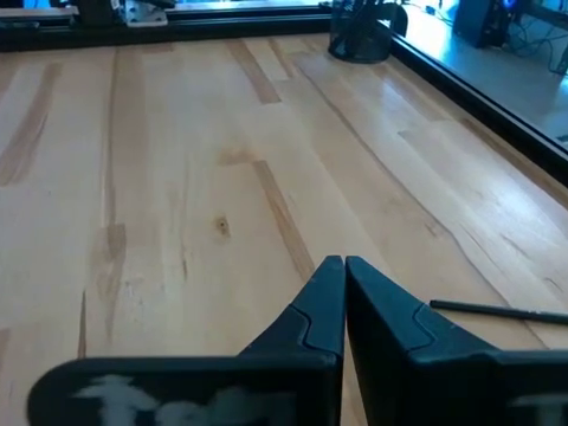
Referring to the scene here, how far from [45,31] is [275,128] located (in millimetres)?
336

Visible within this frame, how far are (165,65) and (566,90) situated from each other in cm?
284.4

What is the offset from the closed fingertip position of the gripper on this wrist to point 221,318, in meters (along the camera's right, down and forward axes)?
(-0.052, 0.039, 0.102)

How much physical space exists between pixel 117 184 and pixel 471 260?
25.6 cm

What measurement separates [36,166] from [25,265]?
0.350 feet

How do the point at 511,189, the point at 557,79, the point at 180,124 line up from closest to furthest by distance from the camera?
the point at 511,189, the point at 180,124, the point at 557,79

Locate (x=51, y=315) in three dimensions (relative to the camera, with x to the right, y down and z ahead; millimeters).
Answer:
(-123, 54, 213)

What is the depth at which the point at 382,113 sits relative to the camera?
38.6 centimetres

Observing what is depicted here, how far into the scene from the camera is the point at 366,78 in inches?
17.63

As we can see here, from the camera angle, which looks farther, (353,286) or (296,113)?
(296,113)

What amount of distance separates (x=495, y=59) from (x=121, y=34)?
119.11 inches

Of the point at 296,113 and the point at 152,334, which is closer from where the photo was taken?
the point at 152,334

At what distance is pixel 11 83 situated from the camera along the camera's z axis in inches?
16.53

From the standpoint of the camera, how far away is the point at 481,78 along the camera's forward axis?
8.202 feet

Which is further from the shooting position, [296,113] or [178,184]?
[296,113]

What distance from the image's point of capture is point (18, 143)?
1.097ft

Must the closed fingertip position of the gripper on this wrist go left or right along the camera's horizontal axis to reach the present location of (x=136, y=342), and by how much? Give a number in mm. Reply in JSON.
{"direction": "left", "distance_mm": 93}

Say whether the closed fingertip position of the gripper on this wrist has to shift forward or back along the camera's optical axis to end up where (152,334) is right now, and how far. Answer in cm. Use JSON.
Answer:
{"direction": "forward", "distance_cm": 9.6}

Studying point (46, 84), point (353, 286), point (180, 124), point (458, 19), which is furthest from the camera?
point (458, 19)

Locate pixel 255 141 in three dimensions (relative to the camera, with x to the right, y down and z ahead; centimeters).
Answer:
(-2.5, -6.3, 34.2)

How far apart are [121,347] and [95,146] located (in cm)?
19.7

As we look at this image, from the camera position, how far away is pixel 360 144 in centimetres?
34.1

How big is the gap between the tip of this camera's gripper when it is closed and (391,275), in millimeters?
134

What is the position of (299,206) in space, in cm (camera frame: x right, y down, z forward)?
(1.2, -0.5, 27.9)

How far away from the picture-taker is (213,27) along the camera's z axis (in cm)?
52.8

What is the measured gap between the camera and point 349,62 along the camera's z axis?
0.48 m

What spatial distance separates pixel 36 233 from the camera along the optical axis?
0.845 ft
